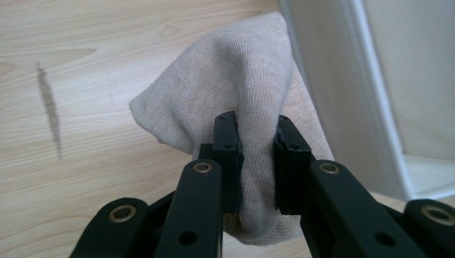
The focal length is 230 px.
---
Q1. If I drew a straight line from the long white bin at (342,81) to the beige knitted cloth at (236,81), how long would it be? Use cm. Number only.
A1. 13.0

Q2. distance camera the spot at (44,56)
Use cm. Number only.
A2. 21.7

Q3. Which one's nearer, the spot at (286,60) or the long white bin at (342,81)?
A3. spot at (286,60)

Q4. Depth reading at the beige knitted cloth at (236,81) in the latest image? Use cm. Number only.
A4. 10.9

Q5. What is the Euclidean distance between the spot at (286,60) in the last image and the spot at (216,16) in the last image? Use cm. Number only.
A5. 17.2

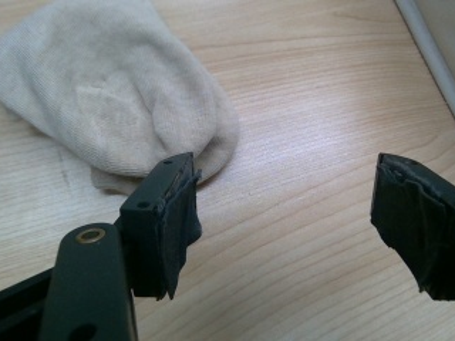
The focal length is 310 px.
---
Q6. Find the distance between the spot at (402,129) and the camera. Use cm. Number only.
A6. 17.7

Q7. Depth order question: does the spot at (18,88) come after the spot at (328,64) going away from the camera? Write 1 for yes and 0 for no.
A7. 0

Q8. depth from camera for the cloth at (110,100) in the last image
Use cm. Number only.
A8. 13.7

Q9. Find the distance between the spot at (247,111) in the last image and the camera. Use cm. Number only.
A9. 16.8

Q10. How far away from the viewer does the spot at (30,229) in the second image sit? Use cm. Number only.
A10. 14.2

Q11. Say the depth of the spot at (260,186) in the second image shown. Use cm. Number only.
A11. 15.8

